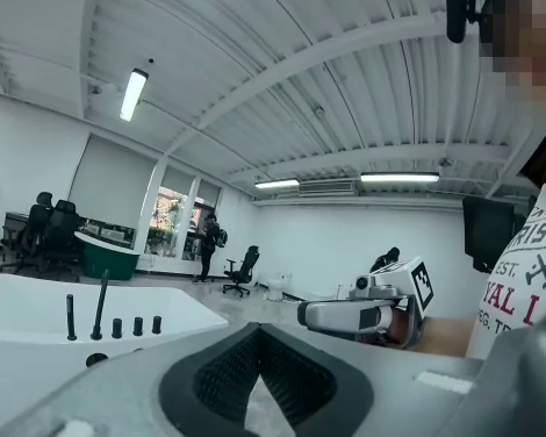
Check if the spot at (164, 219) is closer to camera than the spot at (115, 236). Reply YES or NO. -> NO
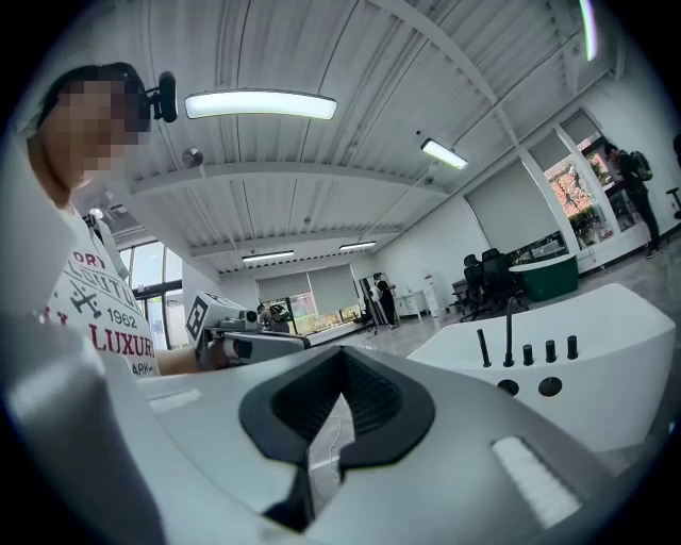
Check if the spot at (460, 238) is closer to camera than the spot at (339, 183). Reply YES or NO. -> NO
